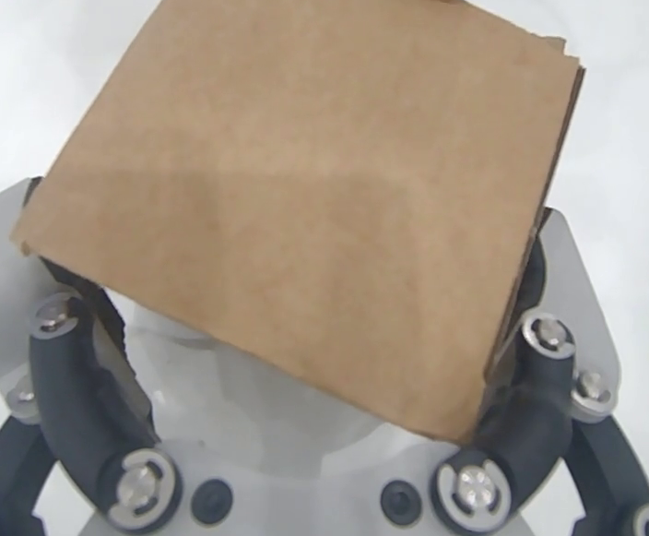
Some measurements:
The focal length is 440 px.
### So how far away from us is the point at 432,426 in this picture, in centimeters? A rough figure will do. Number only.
9

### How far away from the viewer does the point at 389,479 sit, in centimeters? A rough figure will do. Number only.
6

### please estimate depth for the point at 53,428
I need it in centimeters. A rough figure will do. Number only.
7

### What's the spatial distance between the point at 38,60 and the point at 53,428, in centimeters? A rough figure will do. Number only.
14

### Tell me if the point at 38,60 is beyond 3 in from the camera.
Yes

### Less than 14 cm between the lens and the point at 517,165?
Yes

